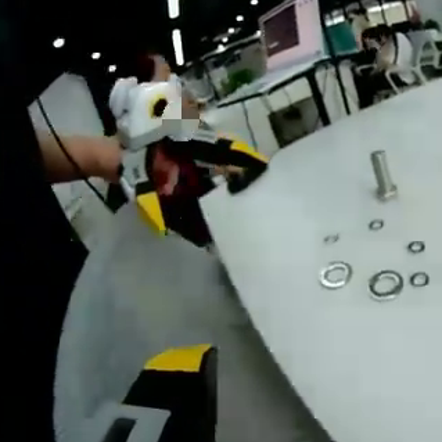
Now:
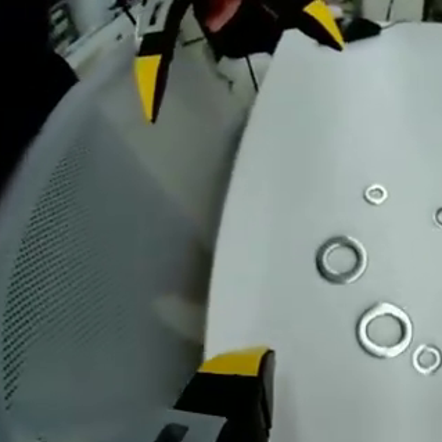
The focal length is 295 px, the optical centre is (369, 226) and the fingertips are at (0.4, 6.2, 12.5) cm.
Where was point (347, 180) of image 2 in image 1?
[309, 243]
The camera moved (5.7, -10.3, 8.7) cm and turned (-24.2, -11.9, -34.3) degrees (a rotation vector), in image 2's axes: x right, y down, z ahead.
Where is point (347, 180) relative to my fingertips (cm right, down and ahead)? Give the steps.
Same point in image 1: (309, 243)
Lens distortion: small
Without the rotation = (309, 243) rotated by (24.2, 11.9, 34.3) degrees = (405, 100)
Shift in y = 100 − 180 = -80 px
Pixels from centre = 100 − 226 = -126 px
Depth = (focal length × move down − pixels from centre × move ahead) / shift = (295 × (-10.3) − (-126) × 8.7) / (-80) = (-3038.5 − (-1096.2)) / (-80) = -1942.3 / (-80) = 24.3 cm
Right of the camera = (x − centre x) × depth / focal length = (347 − 369) × 24.3 / 295 = -1.8 cm
Down from the camera = (y − centre y) × depth / focal length = (180 − 226) × 24.3 / 295 = -3.8 cm
Offset = (right, down, depth) − fingertips = (-1.8, -3.8, 24.3) − (0.4, 6.2, 12.5) = (-2.2, -10.0, 11.8) cm
Would closing now pinch that exact spot? no
